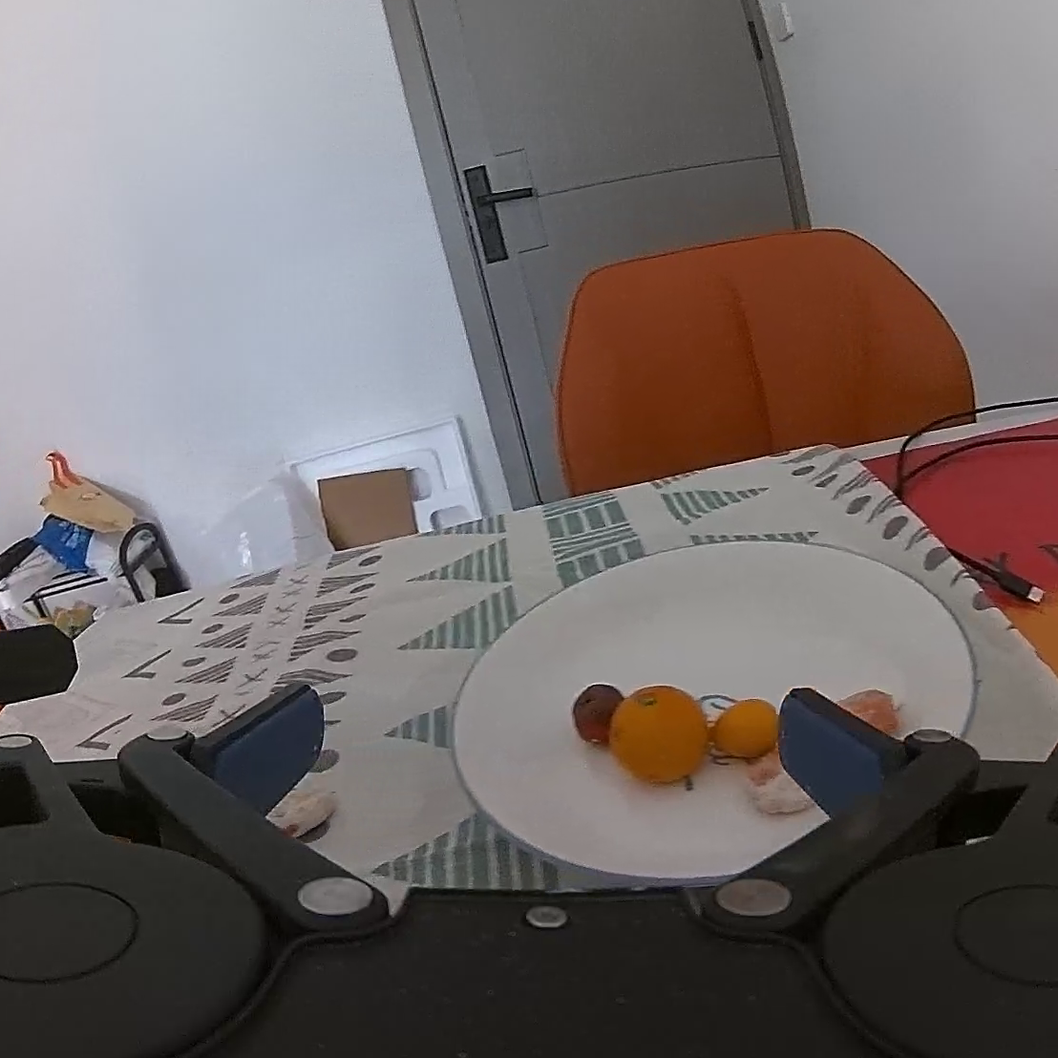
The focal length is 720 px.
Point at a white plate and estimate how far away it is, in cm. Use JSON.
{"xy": [735, 621], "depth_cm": 33.0}
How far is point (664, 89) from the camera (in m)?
1.451
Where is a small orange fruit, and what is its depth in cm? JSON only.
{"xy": [661, 724], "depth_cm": 25.2}
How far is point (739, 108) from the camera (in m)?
1.467
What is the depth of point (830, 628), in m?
0.301
